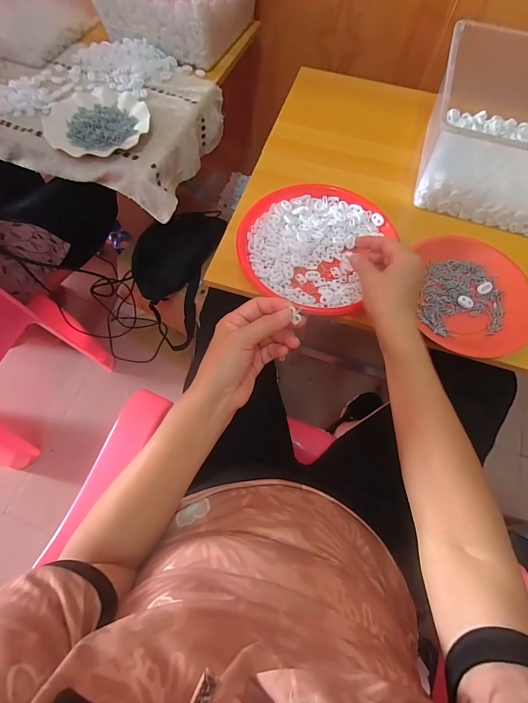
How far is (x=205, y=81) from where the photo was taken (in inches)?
25.77

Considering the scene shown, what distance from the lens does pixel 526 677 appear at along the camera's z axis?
209 mm

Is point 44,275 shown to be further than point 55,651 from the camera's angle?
Yes

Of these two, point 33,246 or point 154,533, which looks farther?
point 33,246

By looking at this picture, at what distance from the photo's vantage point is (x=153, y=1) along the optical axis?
600 millimetres

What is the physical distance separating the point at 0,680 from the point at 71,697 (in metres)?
0.039

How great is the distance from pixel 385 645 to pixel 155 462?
0.251 m

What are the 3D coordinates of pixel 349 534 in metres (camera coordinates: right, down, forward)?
(0.094, 0.201, 0.359)

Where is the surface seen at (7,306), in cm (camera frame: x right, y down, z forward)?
(-48.3, -8.4, 61.8)

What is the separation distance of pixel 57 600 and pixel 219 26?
2.953 ft

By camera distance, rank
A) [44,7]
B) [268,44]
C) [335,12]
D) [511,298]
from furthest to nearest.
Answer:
[268,44]
[335,12]
[44,7]
[511,298]

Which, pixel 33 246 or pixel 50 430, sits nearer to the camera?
pixel 33 246

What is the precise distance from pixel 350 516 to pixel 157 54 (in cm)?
88.4

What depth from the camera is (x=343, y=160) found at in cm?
63.7

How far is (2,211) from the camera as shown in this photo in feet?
2.126

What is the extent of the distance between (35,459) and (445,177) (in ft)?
3.504

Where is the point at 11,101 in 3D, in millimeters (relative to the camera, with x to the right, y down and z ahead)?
(-458, -452, 595)

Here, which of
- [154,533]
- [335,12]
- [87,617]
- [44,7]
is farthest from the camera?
[335,12]

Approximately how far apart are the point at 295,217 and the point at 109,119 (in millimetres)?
389

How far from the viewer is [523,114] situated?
23.45 inches

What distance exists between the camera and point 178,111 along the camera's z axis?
62.1cm

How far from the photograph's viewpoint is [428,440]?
323 mm

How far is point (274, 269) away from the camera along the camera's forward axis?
1.595ft
